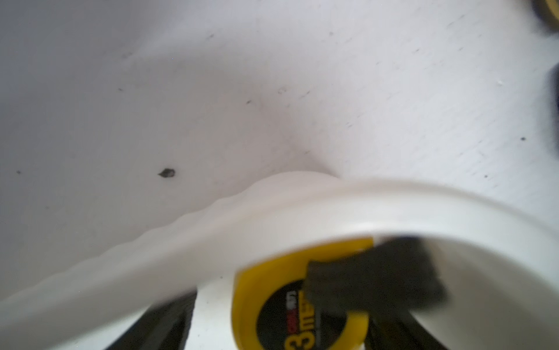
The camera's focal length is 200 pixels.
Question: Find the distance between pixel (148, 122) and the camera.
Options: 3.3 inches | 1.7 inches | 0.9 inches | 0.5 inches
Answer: 3.3 inches

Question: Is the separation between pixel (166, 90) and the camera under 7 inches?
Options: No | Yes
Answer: Yes

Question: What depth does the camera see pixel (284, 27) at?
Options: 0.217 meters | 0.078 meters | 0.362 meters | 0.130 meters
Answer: 0.078 meters

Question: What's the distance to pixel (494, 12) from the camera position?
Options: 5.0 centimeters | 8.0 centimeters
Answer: 8.0 centimeters

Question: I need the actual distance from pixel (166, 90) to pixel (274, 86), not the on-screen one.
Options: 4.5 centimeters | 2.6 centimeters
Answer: 4.5 centimeters

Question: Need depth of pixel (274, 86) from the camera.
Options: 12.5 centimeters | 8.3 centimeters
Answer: 8.3 centimeters

